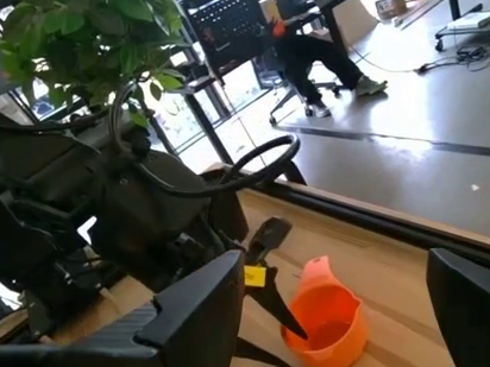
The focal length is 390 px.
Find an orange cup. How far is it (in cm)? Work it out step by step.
Pixel: (326, 307)
Opposite edges: (297, 289), (353, 361)
Size in the image = sqrt((353 - 297)^2 + (361 - 289)^2) = 91 px
Physical size: about 9.1 cm
Distance from the camera = focal length * physical size / size in the image = 390 * 9.1 / 91 = 39.0 cm
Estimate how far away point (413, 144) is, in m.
2.474
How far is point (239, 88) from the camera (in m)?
3.612
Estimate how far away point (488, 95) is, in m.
2.579
